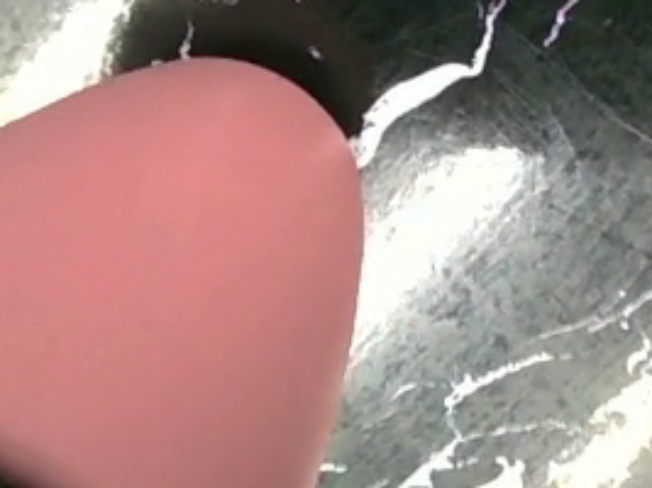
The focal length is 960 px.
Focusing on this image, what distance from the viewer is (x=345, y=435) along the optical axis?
23.0 cm

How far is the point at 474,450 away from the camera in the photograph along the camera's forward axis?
22.9 cm

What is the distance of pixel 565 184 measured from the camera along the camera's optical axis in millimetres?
197

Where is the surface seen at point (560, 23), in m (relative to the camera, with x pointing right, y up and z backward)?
(0.046, 0.044, -0.182)

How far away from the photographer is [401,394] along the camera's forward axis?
223mm

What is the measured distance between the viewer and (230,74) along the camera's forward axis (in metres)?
0.177

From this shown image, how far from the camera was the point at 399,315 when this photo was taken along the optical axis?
214 millimetres

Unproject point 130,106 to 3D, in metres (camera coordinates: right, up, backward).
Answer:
(-0.029, 0.021, -0.150)

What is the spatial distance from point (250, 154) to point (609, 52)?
0.079m

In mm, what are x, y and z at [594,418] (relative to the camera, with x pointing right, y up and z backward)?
(64, -42, -222)

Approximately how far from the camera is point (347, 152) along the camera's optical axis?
19.3 centimetres

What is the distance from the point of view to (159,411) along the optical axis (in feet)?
0.352

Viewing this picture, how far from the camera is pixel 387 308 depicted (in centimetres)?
21.4

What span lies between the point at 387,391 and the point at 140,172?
0.358ft
